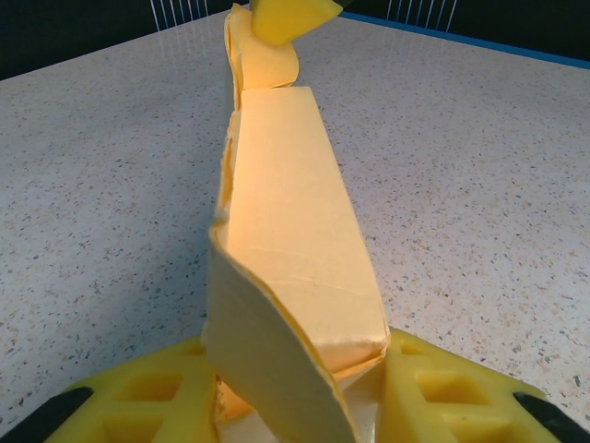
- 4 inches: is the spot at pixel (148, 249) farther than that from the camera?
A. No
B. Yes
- B
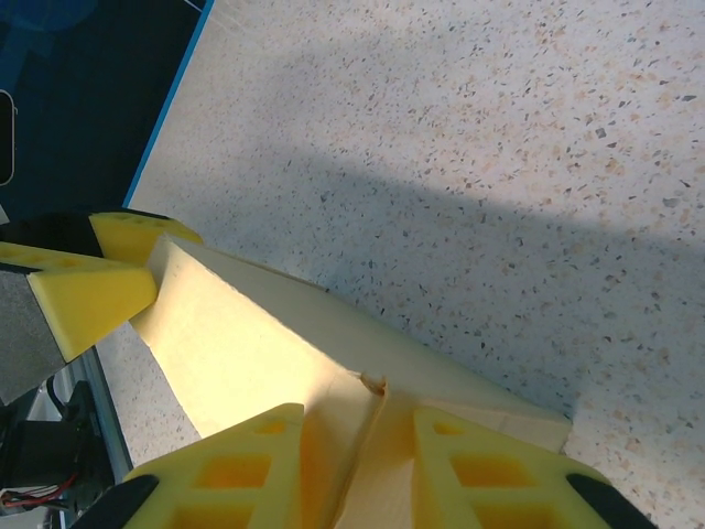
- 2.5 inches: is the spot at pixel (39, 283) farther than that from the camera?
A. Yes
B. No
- A
